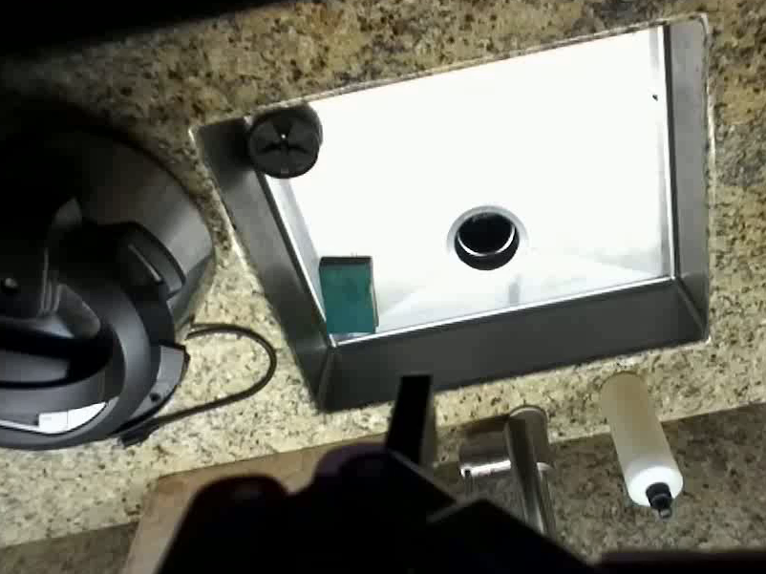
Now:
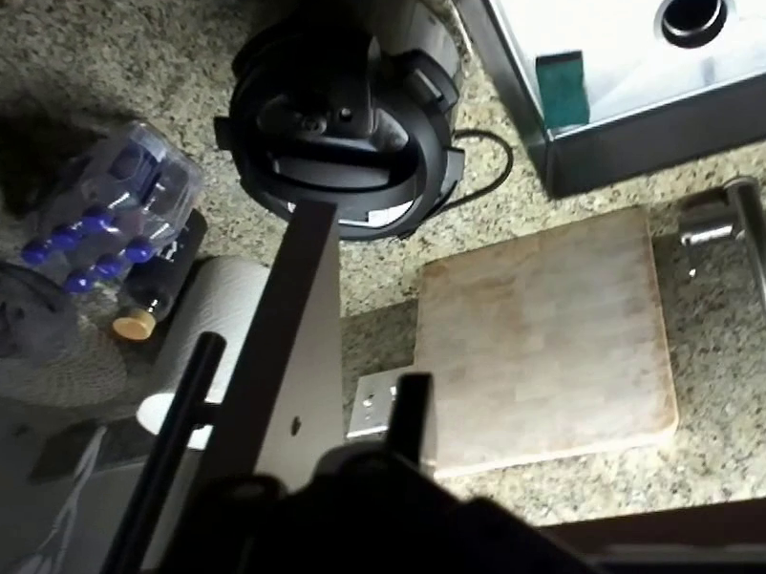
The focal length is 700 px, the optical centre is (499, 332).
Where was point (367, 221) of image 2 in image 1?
[37, 424]
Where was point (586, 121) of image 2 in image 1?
[373, 330]
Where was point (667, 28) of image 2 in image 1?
[460, 246]
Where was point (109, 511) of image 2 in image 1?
out of view
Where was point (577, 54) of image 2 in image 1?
[365, 260]
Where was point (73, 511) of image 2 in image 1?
out of view
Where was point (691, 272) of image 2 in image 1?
hidden
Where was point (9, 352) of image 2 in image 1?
out of view
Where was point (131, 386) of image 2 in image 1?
out of view
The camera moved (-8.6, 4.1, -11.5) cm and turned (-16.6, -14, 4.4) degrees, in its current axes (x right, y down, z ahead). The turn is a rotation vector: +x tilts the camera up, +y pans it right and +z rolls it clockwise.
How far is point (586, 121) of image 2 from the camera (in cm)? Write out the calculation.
In image 1: (373, 330)
Lens distortion: small
Corrected for the turn = (373, 330) rotated by (16.6, 14, -4.4) degrees = (537, 125)
Disparity in x = 537 - 586 = -49 px
Pixels from centre = 537 - 499 = 38 px
Depth = (focal length * move right - pixels from centre * move ahead) / disparity = (700 * (-8.6) - 38 * (-11.5)) / (-49) = (-6020 - (-437)) / (-49) = -5583 / (-49) = 113.9 cm
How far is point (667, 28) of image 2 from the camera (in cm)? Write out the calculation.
In image 1: (460, 246)
Lens distortion: small
Corrected for the turn = (460, 246) rotated by (16.6, 14, -4.4) degrees = (622, 19)
Disparity in x = 622 - 667 = -45 px
Pixels from centre = 622 - 499 = 123 px
Depth = (focal length * move right - pixels from centre * move ahead) / disparity = (700 * (-8.6) - 123 * (-11.5)) / (-45) = (-6020 - (-1414.5)) / (-45) = -4605.5 / (-45) = 102.3 cm
